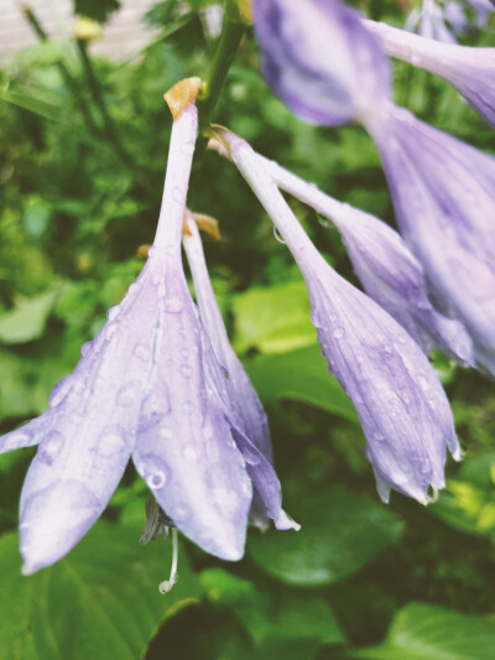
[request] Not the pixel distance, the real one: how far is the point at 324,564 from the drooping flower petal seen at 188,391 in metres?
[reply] About 0.073 m.
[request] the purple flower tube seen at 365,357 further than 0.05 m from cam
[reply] yes
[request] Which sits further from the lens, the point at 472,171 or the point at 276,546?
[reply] The point at 276,546, I'd say.
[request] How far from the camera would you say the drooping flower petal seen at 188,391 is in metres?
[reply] Estimated at 0.102 m.
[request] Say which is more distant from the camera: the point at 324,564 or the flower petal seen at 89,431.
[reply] The point at 324,564, by depth.
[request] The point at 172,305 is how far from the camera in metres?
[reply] Approximately 0.107 m.
